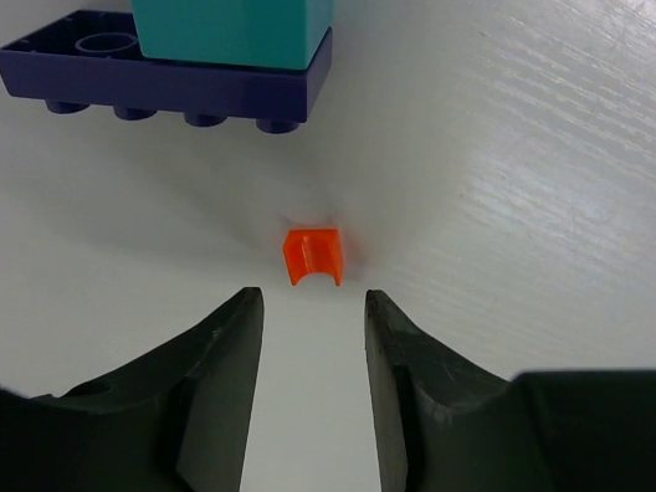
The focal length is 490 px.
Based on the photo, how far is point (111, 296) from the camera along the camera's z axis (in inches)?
7.53

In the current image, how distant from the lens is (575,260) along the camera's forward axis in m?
0.142

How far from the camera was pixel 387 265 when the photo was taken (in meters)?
0.155

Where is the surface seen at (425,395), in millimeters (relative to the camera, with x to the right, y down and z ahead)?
(13, 20, 64)

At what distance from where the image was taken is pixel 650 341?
6.14 inches

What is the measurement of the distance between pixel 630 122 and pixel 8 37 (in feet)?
0.525

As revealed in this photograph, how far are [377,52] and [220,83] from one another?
42 mm

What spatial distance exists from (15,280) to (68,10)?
12.2 centimetres

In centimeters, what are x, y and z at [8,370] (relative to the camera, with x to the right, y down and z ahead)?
(-16.3, 6.4, 24.6)

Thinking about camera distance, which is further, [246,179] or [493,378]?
[246,179]

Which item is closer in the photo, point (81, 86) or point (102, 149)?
point (81, 86)

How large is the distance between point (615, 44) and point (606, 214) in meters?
0.046

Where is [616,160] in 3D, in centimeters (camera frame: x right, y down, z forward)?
(7.3, -2.1, 12.0)

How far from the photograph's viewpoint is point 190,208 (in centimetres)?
15.5

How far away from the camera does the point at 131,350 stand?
21.4cm

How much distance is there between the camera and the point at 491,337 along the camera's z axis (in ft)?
0.551

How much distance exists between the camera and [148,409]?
60 millimetres

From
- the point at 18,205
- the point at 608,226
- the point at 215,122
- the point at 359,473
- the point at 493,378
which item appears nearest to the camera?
the point at 493,378

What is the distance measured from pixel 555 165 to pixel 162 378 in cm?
10.6

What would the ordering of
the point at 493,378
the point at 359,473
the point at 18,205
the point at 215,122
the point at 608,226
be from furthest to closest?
the point at 359,473
the point at 18,205
the point at 608,226
the point at 215,122
the point at 493,378

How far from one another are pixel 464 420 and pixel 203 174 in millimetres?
119

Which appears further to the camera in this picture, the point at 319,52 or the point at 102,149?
the point at 102,149

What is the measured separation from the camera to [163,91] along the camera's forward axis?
94 millimetres
